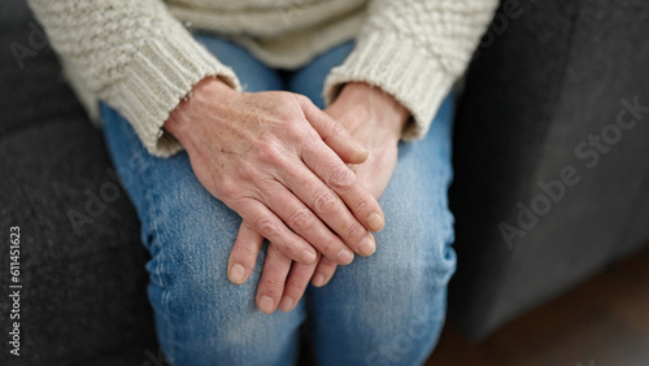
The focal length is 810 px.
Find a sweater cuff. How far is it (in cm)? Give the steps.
Location: (164, 85)
Edge pixels: (134, 129), (194, 39)
Apparent size = √((194 − 134)² + (129 − 39)²) = 108 px
Real size ≈ 8.5 cm
Distance from the camera = focal length × real size / apparent size = 810 × 8.5 / 108 = 63.8 cm
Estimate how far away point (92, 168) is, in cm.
74.2
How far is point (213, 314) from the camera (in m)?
0.624
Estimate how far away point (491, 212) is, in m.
0.765
